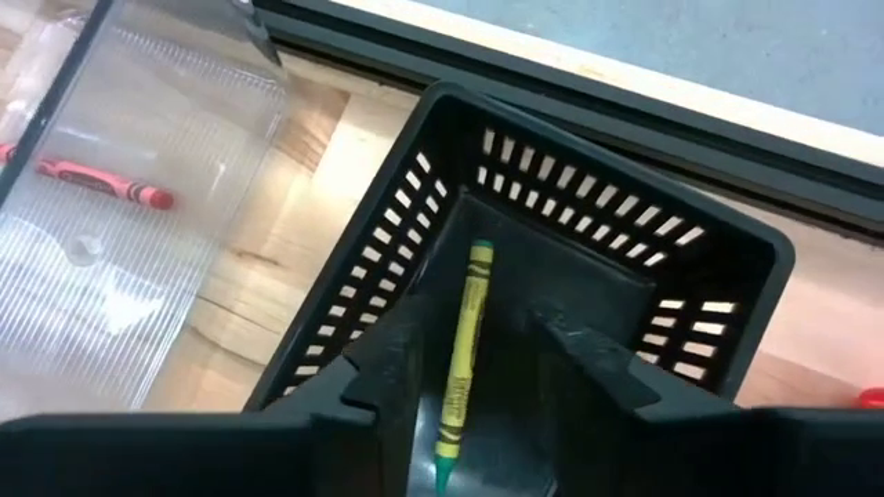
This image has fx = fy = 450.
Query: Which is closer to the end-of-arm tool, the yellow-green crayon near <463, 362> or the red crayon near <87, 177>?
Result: the yellow-green crayon
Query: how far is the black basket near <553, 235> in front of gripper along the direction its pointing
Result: approx. 70 millimetres
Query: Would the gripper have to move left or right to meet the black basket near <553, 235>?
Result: right
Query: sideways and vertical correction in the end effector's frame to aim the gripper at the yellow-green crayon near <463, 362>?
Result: 2 millimetres left; 42 millimetres down
